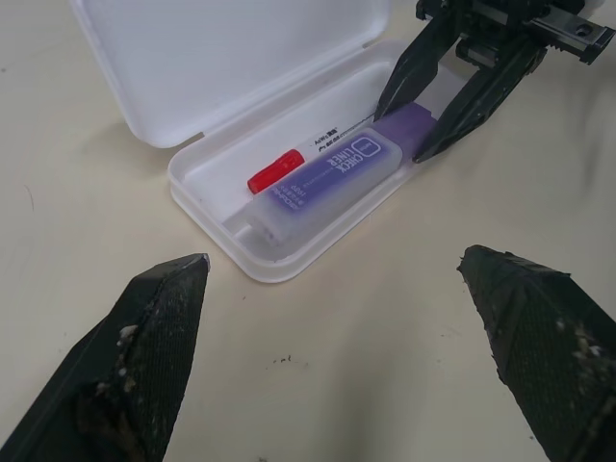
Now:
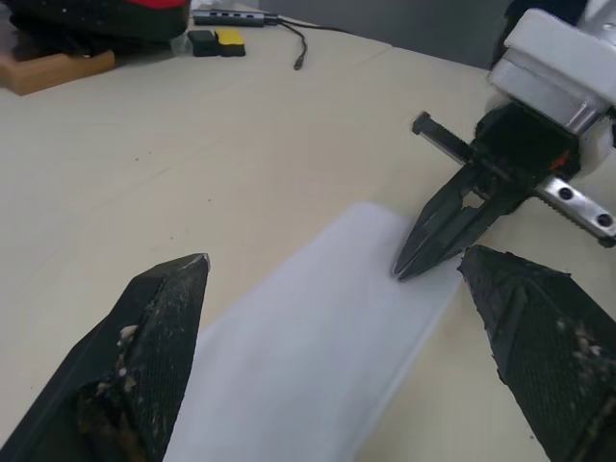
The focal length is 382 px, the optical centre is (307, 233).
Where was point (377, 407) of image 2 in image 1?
[382, 202]
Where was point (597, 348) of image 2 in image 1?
on the gripper
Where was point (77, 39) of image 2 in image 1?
out of view
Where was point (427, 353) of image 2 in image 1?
[431, 168]
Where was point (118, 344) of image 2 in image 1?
on the gripper
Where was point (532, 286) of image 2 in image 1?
on the gripper
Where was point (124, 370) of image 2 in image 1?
on the gripper
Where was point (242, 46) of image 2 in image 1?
out of view
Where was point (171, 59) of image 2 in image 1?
out of view
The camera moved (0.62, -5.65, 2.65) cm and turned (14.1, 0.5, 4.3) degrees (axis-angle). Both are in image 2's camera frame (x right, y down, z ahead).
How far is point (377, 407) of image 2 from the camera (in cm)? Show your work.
In image 1: (382, 202)
Lens distortion: small
Without the rotation = (382, 202) rotated by (-14.1, -0.5, -4.3) degrees = (380, 291)
Shift in y = 291 − 407 = -116 px
Pixels from centre = 291 − 233 = 58 px
Depth = (focal length × move down − pixels from centre × move ahead) / shift = (382 × (-5.65) − 58 × 2.65) / (-116) = (-2158.3 − 153.7) / (-116) = -2312 / (-116) = 19.9 cm
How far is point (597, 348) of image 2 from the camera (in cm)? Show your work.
In image 1: it moves with the camera, so can't triangulate
Depth ≈ 5.9 cm
